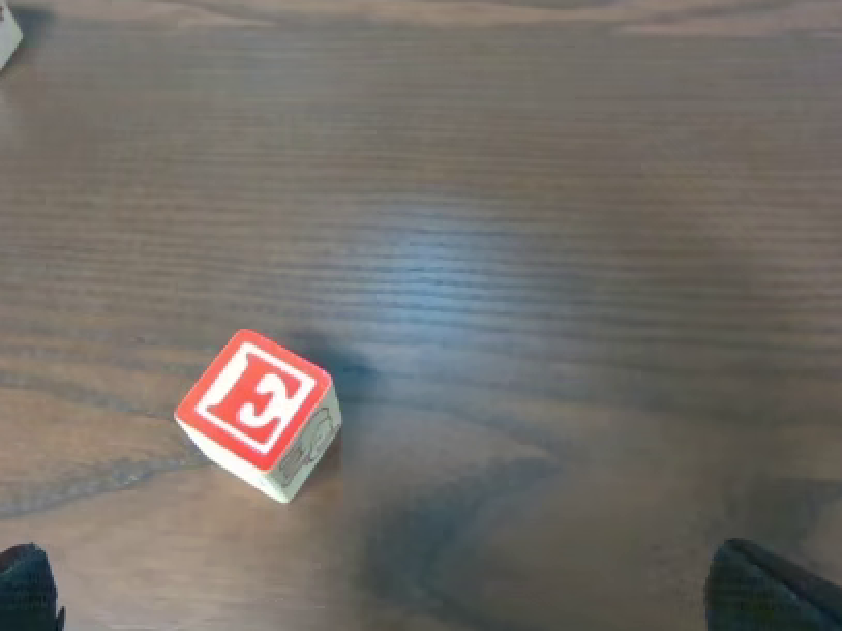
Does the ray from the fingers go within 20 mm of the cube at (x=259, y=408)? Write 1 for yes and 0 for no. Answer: 0
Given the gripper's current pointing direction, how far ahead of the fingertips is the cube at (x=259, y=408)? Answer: around 7.4 cm
